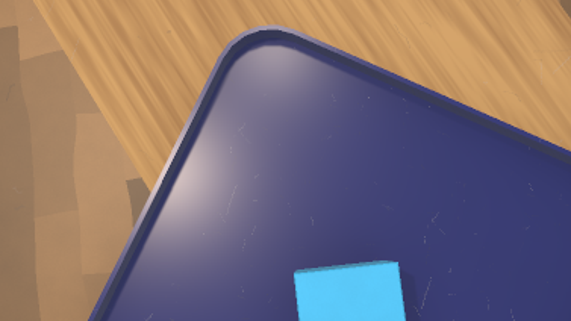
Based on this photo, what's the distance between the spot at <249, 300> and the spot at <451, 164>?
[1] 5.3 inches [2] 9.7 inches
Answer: 1
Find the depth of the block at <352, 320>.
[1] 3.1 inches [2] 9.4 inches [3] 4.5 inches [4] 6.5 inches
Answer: 2
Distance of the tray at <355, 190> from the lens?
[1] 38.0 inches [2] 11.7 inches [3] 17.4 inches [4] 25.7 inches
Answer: 2
